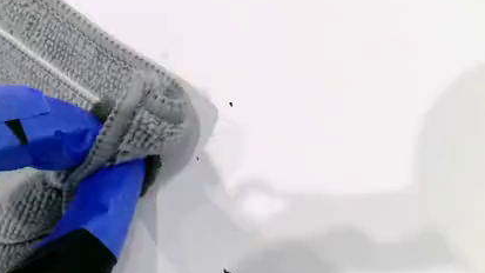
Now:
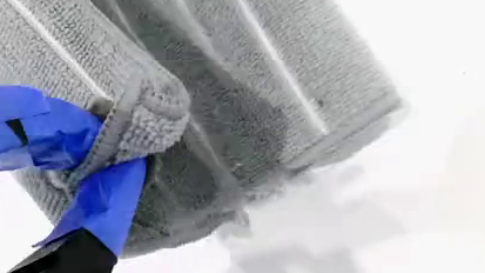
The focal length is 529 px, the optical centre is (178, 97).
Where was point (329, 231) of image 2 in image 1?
out of view
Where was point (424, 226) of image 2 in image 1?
out of view
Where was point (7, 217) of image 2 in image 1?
out of view
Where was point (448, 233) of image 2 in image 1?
out of view
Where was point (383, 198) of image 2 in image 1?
out of view
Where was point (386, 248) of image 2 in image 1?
out of view
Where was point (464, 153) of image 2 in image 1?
out of view
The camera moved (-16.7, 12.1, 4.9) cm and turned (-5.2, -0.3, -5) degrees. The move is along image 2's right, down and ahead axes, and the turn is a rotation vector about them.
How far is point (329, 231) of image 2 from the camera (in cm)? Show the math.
Same point in image 1: out of view, so can't triangulate
Depth by eye: about 19.3 cm
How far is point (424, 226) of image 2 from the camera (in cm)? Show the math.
Same point in image 1: out of view, so can't triangulate
Depth by eye: about 17.8 cm
